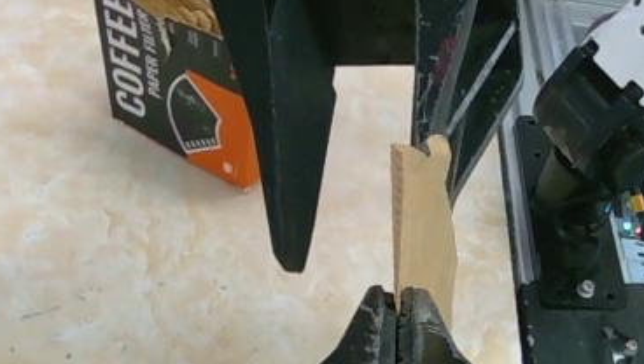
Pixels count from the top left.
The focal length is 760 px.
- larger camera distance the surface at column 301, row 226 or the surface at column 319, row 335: the surface at column 319, row 335
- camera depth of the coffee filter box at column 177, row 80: 0.561 m
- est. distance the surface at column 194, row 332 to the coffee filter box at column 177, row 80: 0.182 m
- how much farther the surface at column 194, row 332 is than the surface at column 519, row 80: 0.283 m
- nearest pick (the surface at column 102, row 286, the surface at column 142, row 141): the surface at column 102, row 286
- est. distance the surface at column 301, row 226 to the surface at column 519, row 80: 0.083 m
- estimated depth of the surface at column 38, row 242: 0.556 m
